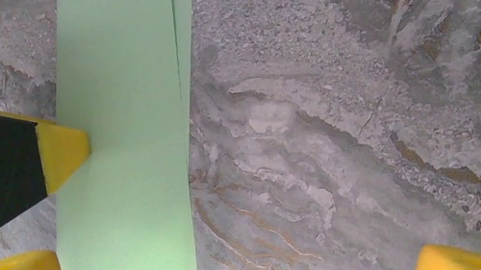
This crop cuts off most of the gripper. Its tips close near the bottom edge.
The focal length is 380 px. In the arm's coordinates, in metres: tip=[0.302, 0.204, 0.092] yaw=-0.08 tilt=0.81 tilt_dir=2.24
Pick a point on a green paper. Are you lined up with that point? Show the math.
Green paper: pixel (125, 248)
Spot straight below the gripper: (345, 226)
Error right in the image ≈ -0.137 m
Error up in the image ≈ -0.023 m
Image right, in the arm's axes = (cos(yaw), sin(yaw)) = (cos(-0.08), sin(-0.08)) = (0.997, -0.080)
Image up, in the arm's axes = (-sin(yaw), cos(yaw)) = (0.080, 0.997)
Move = error right × image right + error up × image up = -0.137 × (0.997, -0.080) + (-0.023) × (0.080, 0.997) = (-0.138, -0.012) m
New position = tip + move = (0.302, 0.204) + (-0.138, -0.012) = (0.164, 0.192) m
Length of the move = √((-0.138)² + (-0.012)²) = 0.139 m
Lined up (within 0.02 m)? 0.139 ≥ 0.02, so no
